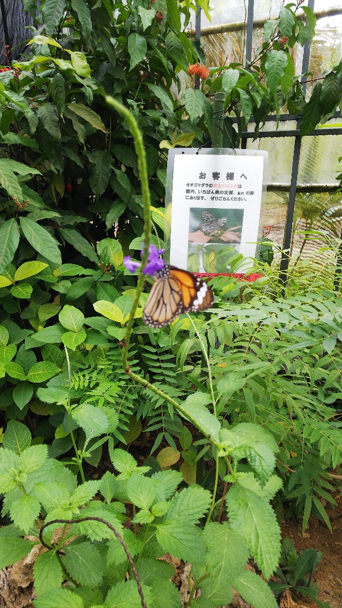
estimated depth of the butterfly photo on sign seen at [216, 225] = 85.8 cm
point [242, 208] depth from viewpoint = 84.5 cm
camera depth of point [243, 160] = 84.8 cm
farther target (point [243, 232], point [42, 292]) = point [42, 292]
